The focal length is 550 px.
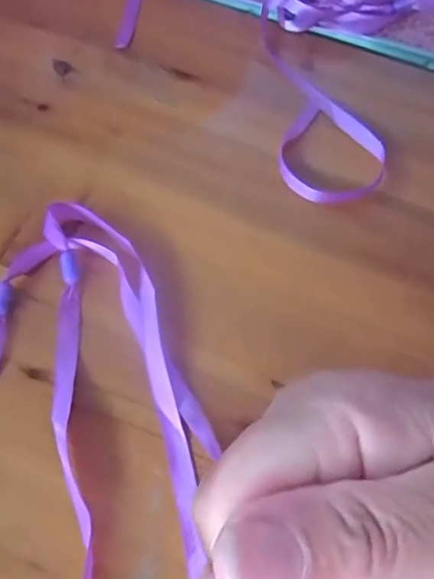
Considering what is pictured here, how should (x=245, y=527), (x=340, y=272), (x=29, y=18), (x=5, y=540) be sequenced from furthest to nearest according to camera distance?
(x=29, y=18) > (x=340, y=272) > (x=5, y=540) > (x=245, y=527)

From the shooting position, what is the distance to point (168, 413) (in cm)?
24.0

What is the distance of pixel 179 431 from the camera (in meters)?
0.237

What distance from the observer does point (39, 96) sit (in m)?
0.335

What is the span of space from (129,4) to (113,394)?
0.955ft

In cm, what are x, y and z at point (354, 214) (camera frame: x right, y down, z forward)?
(7.7, -4.2, 30.7)

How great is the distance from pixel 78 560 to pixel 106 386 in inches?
2.74

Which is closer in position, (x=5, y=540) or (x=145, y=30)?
(x=5, y=540)

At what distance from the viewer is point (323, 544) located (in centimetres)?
10.8

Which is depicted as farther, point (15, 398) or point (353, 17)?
point (353, 17)

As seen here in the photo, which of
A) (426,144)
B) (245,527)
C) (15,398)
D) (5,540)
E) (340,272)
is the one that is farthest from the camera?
(426,144)

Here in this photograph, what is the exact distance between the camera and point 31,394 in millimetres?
241

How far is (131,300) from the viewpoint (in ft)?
0.860

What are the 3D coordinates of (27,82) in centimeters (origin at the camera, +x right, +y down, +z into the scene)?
(-11.9, -13.0, 34.0)

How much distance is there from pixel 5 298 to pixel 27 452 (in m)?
0.072

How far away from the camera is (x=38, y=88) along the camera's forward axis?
33.8cm

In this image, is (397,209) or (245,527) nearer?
(245,527)

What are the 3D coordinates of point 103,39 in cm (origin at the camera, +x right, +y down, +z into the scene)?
(-7.7, -17.1, 37.1)

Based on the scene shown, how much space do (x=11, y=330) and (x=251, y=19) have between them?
11.31 inches

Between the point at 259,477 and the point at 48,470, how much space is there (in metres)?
0.137

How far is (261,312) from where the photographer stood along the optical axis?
0.897 ft

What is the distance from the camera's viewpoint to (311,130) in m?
0.333

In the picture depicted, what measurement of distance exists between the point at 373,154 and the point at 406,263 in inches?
3.05
